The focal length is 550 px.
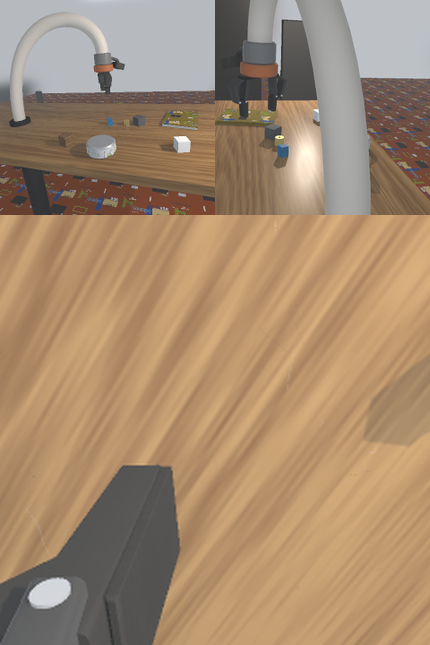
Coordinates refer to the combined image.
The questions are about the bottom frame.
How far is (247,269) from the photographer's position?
0.683 feet

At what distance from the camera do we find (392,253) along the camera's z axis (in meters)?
0.196

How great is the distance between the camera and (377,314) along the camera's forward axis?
0.207 metres

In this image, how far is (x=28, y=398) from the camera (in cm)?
24.7

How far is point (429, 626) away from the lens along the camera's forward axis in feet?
0.893

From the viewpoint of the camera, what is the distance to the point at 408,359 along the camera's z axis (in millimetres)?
214
